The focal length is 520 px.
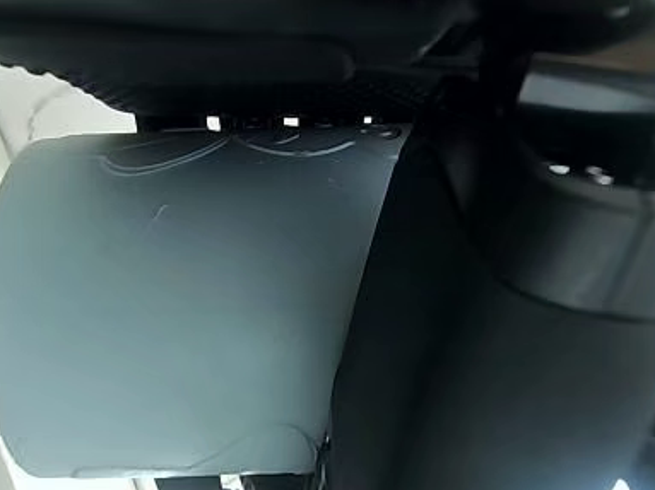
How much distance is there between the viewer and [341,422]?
0.082m

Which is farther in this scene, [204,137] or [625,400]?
[204,137]

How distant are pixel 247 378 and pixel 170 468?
23 mm

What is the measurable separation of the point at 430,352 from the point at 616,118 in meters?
0.032

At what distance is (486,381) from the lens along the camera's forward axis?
0.061 m

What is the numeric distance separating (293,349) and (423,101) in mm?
45

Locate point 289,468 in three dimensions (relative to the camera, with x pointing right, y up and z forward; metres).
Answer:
(-0.007, -0.038, 0.092)

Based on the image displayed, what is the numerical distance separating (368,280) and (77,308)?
5.0 centimetres

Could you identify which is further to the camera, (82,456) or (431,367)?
(82,456)

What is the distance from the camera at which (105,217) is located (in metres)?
0.087

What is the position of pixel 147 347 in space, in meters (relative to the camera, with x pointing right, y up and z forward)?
(-0.030, -0.017, 0.087)

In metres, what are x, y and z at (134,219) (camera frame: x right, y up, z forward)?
(-0.033, 0.004, 0.087)

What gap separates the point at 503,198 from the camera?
0.054 meters

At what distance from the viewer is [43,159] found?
9.0 cm

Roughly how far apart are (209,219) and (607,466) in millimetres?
66

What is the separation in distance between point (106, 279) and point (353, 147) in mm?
48

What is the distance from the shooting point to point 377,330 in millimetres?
74

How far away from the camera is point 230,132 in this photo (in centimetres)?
9.6

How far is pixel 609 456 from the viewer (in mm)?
68

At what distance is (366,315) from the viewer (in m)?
0.077

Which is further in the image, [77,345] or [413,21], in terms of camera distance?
[77,345]
